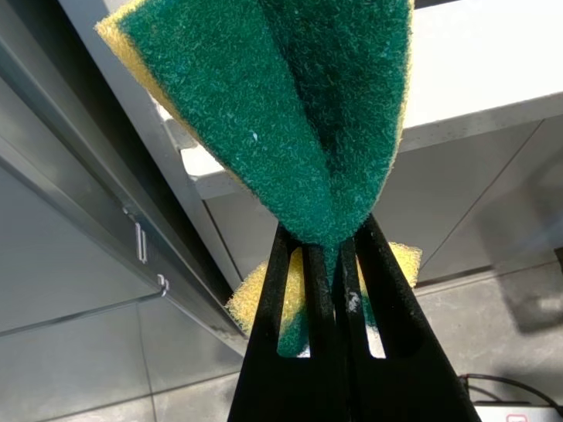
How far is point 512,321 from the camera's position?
1045 mm

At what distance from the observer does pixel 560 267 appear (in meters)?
1.080

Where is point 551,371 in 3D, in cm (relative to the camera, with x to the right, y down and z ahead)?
(54.9, 32.8, 100.4)

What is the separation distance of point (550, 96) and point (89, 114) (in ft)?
1.042

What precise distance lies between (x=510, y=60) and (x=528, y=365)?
0.833 m

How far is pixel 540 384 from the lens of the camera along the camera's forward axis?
3.268 ft

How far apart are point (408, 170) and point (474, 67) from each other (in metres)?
0.137

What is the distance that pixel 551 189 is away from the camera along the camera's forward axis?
648 mm

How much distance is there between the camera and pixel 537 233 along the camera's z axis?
0.854 metres

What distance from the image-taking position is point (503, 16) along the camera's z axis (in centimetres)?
39.5

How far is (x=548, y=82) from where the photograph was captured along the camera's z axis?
370mm

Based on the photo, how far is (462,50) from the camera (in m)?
0.385

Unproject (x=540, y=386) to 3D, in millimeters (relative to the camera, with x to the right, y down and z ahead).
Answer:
(524, 355, 995)

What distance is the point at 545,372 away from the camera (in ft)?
3.296

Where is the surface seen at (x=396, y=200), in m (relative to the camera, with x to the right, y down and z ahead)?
(0.130, -0.011, 0.569)

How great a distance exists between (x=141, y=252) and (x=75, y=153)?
103 mm
